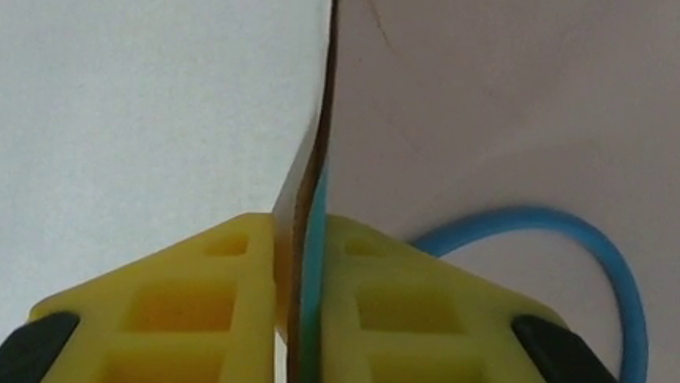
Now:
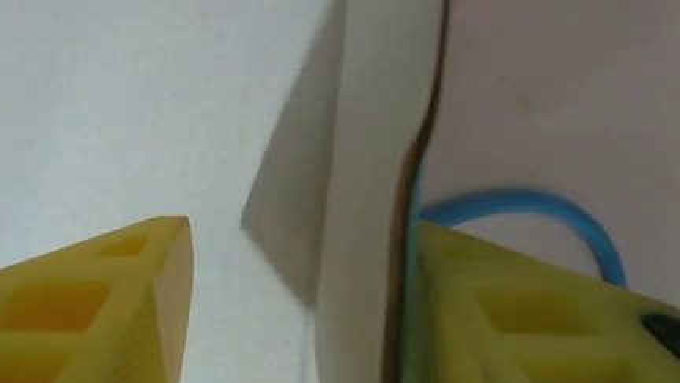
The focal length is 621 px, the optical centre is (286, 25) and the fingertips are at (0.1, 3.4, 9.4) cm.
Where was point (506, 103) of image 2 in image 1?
[495, 118]
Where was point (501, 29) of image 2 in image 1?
[482, 43]
